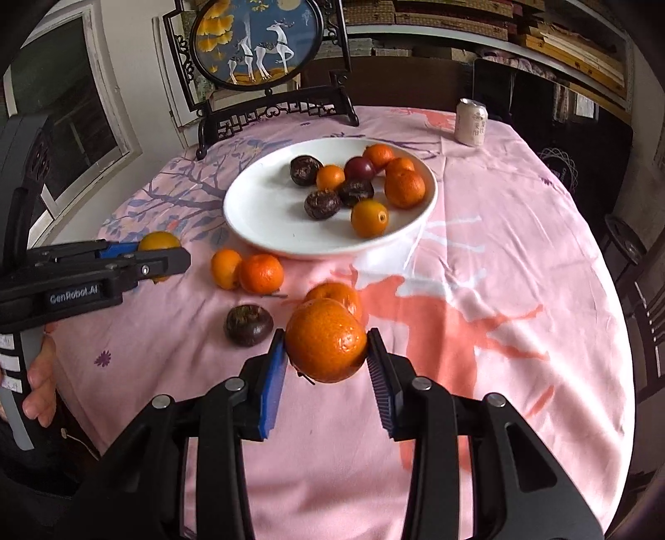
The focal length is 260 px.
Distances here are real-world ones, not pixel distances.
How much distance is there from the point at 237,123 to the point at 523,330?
2.233ft

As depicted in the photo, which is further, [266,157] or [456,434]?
[266,157]

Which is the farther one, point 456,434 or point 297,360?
point 297,360

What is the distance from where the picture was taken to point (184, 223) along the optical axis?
1.069ft

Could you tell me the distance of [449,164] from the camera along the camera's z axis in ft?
1.110

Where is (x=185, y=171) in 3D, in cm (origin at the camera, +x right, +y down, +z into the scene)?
(-32.3, -22.4, 47.9)

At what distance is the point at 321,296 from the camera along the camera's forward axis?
0.586ft

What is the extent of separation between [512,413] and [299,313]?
0.093 m

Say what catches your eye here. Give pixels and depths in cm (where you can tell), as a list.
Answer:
- white plate [257,217]: 29.3 cm
- drink can [471,122]: 36.5 cm
- dark stand [257,45]
- orange mandarin [325,345]: 9.9 cm

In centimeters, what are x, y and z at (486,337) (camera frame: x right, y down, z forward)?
(12.4, 5.2, 16.9)

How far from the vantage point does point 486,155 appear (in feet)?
1.168

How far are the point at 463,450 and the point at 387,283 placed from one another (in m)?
0.151

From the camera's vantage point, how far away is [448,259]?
0.227 meters

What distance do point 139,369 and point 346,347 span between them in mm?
215

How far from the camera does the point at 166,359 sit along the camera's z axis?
0.190m

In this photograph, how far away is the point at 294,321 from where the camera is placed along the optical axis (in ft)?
0.356

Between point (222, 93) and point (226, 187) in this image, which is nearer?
point (226, 187)

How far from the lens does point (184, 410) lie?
64mm
